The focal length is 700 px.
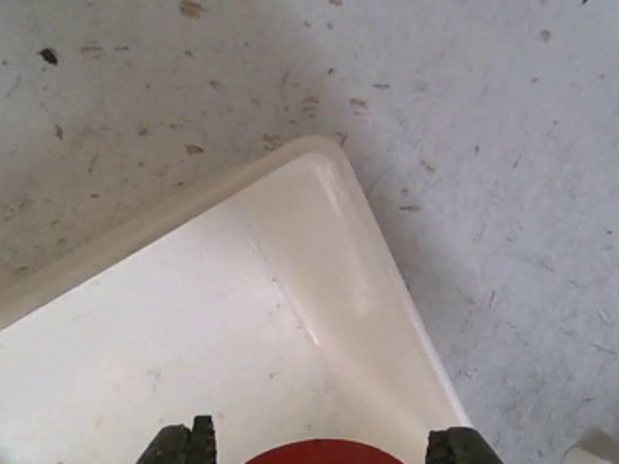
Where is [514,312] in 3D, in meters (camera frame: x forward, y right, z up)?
(0.255, 0.076, -0.030)

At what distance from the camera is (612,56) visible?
26.3 centimetres

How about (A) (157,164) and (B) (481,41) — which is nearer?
(A) (157,164)

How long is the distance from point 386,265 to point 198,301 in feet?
0.24

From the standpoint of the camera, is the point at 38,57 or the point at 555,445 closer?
the point at 38,57

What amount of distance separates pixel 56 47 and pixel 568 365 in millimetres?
212

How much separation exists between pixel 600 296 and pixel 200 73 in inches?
6.92

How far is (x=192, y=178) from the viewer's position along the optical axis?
204 millimetres

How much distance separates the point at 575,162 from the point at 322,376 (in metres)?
0.13

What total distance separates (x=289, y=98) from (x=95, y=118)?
0.06m

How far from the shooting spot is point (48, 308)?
0.19m

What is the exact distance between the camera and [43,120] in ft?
0.61

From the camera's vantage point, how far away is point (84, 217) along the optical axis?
0.634 ft

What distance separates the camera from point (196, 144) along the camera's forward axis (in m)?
0.20

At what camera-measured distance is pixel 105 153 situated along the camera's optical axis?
194 millimetres

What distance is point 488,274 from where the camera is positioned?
0.25 m

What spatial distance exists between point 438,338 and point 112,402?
0.368 feet

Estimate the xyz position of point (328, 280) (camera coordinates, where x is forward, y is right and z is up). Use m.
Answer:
(0.182, 0.005, -0.013)

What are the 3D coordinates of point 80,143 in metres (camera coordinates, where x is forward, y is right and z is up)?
(0.191, -0.063, 0.024)

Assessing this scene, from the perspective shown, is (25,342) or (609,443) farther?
(609,443)

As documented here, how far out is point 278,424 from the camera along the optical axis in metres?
0.22

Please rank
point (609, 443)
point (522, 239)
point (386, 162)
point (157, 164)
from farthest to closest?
point (609, 443)
point (522, 239)
point (386, 162)
point (157, 164)

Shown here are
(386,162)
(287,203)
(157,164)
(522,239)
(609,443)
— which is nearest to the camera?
(287,203)
